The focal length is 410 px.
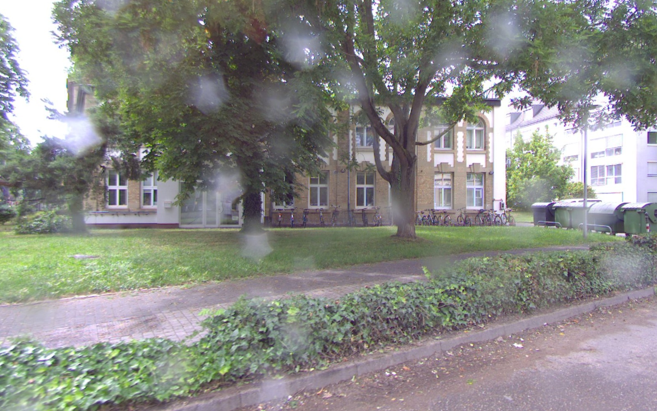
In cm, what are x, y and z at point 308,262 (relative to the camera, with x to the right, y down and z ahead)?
(-41, 111, 834)

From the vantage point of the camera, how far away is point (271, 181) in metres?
12.0

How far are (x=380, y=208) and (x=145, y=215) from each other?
13448mm

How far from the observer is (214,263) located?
766cm

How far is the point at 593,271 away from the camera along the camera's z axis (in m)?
5.95

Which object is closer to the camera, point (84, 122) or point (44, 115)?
point (84, 122)

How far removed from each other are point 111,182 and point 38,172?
1350 cm

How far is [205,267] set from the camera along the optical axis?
24.9 ft

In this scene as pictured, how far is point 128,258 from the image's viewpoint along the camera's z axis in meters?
8.79

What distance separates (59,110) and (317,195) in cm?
1356

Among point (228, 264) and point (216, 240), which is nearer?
point (228, 264)

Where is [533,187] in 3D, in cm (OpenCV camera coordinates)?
(2005, -168, 3921)

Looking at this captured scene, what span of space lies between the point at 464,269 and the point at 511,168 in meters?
37.6

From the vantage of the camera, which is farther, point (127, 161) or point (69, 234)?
point (127, 161)

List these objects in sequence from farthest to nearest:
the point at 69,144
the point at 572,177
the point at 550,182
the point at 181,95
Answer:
the point at 572,177 > the point at 550,182 > the point at 69,144 > the point at 181,95

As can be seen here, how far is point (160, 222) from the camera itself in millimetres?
22189

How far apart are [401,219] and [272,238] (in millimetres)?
4147

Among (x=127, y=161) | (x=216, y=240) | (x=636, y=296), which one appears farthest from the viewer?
(x=127, y=161)

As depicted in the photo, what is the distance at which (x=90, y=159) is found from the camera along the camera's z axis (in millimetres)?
16424

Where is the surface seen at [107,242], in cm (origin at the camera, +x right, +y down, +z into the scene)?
(-671, 109, 1257)

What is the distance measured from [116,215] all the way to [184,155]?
45.7ft

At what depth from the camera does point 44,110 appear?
1815 centimetres

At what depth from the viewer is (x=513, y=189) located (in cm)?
3874
